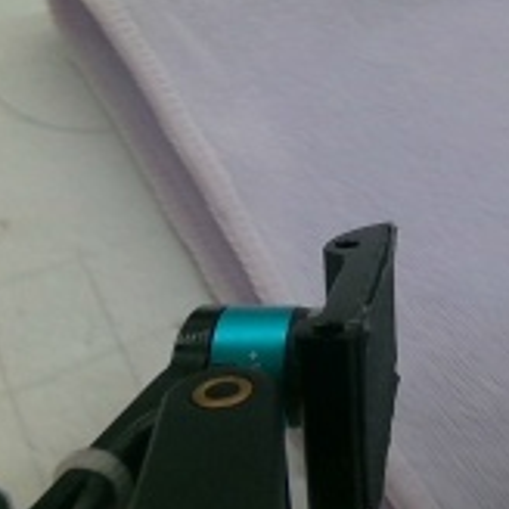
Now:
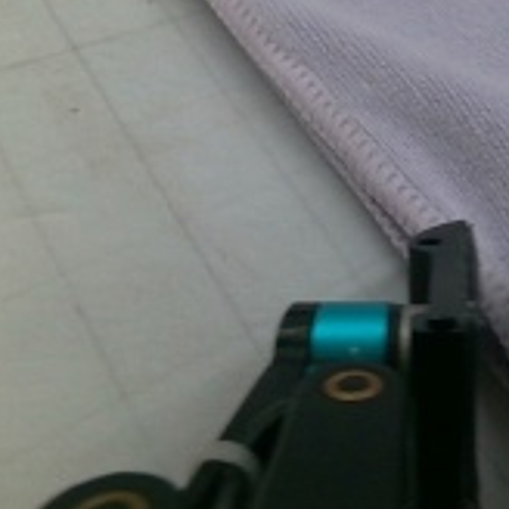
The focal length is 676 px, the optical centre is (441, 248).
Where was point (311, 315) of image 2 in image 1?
on the gripper
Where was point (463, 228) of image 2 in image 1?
on the gripper
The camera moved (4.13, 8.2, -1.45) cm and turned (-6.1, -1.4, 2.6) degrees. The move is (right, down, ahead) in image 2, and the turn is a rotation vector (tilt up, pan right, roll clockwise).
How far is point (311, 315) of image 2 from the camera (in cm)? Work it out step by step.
Same point in image 1: it moves with the camera, so can't triangulate
Depth by eye ≈ 8.0 cm
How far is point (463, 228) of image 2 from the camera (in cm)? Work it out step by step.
Same point in image 1: it moves with the camera, so can't triangulate
Depth by eye ≈ 9.5 cm
